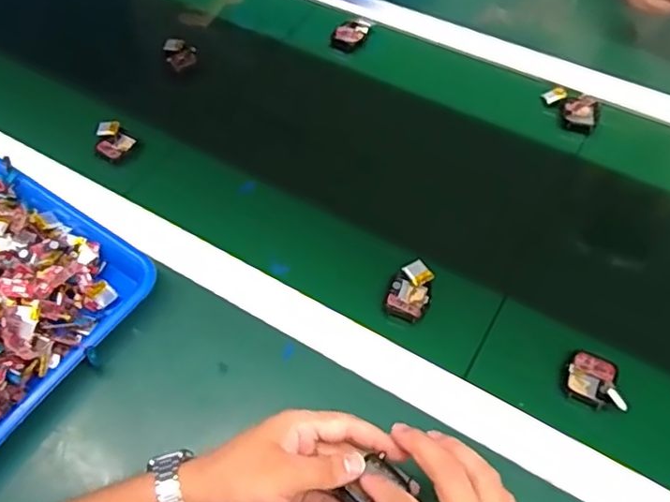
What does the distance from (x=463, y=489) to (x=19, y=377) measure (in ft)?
1.099

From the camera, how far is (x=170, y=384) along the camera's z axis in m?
0.476

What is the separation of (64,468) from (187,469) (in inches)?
5.14

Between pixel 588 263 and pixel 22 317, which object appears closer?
pixel 22 317

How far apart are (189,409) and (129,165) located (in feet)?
0.890

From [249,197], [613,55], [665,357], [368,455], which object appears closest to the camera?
[368,455]

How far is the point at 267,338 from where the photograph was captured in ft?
1.651

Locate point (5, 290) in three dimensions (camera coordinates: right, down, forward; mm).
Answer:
(-270, 33, 457)

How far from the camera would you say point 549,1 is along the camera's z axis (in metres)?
0.762

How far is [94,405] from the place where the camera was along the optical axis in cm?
46.2

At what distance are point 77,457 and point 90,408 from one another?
3.9 centimetres

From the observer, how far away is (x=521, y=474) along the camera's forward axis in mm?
463

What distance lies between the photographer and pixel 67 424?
45.0 centimetres

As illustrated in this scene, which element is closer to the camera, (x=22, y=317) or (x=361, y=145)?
(x=22, y=317)

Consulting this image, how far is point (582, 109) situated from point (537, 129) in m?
0.047

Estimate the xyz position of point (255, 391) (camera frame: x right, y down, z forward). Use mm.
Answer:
(-68, 117, 486)

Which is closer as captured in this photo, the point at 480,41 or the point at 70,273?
the point at 70,273

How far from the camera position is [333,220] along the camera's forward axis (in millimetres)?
606

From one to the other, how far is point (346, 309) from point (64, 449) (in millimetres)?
292

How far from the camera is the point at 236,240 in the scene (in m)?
0.586

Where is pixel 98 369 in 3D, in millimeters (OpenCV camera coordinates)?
(-196, 98, 469)

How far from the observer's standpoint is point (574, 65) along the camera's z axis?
2.591 ft

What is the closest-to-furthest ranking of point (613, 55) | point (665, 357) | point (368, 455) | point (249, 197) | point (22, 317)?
point (368, 455), point (22, 317), point (249, 197), point (613, 55), point (665, 357)
